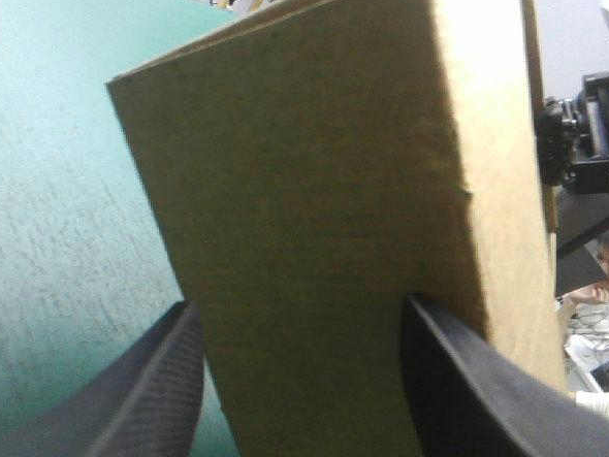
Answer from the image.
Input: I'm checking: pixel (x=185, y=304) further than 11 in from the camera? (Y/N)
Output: N
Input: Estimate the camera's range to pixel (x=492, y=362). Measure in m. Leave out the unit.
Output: 0.088
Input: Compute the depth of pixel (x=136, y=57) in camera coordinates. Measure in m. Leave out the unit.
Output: 0.567
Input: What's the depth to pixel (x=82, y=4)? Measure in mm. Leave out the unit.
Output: 541
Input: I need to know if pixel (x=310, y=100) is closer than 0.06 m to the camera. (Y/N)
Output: N
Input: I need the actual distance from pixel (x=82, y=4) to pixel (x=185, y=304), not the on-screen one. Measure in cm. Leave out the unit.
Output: 54.3
